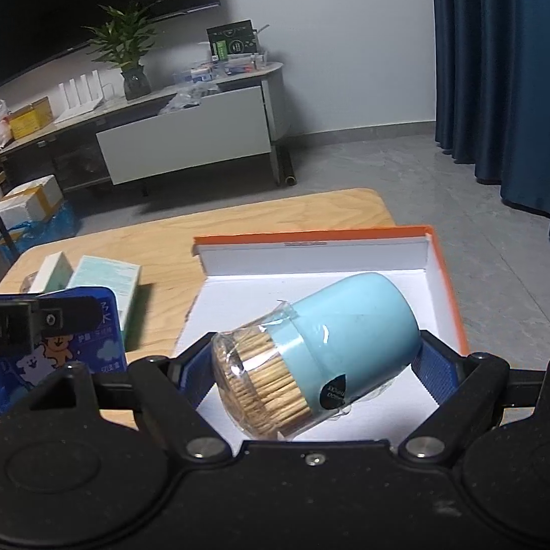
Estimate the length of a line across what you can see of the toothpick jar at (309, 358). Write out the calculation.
True size ≈ 6.8 cm
Edges: (223, 402), (411, 308)
Size in pixels = sqrt((411 - 223)^2 + (402 - 308)^2) = 210 px
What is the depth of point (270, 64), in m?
1.374
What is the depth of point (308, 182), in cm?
147.4
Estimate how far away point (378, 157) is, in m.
1.615
